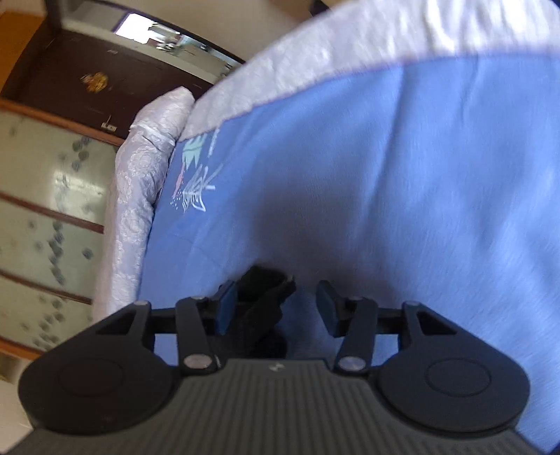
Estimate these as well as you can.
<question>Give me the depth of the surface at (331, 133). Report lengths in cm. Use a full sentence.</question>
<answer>In this image, the depth of the surface at (331, 133) is roughly 22.0 cm.</answer>
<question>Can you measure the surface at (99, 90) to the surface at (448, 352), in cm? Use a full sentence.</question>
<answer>The direct distance between the surface at (99, 90) and the surface at (448, 352) works out to 236.7 cm.</answer>
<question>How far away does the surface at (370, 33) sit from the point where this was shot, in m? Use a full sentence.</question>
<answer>The camera sees the surface at (370, 33) at a depth of 0.201 m.</answer>
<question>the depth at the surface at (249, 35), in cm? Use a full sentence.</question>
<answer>The distance between the lens and the surface at (249, 35) is 123.0 cm.</answer>
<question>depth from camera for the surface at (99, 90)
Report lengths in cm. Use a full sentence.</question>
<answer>The range from the camera to the surface at (99, 90) is 155.4 cm.</answer>
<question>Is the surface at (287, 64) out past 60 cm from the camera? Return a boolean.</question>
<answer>false</answer>
